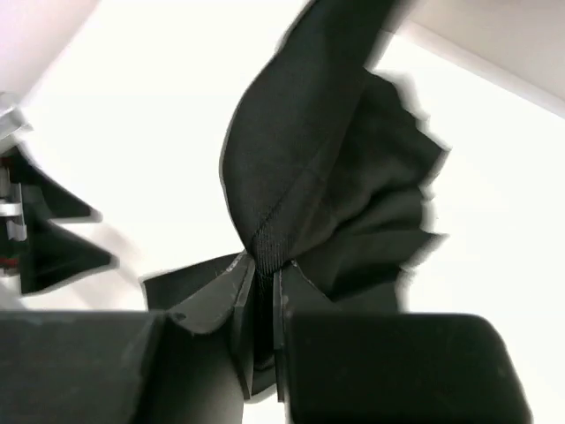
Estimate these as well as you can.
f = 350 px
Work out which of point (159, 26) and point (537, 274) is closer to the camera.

point (537, 274)

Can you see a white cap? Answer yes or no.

No.

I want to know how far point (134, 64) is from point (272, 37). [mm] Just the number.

257

